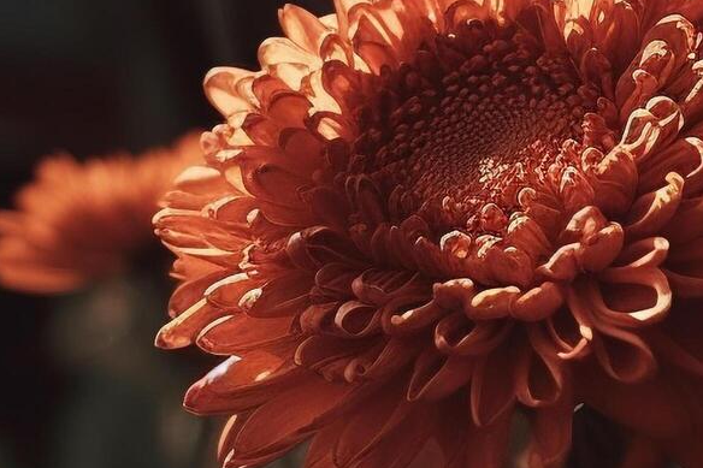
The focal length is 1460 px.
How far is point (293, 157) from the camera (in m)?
0.145
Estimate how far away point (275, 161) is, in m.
0.144
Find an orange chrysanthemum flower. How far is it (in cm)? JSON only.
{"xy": [533, 207], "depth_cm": 14.2}
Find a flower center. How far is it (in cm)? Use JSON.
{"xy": [476, 129], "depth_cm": 15.5}
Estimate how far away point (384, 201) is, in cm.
15.1
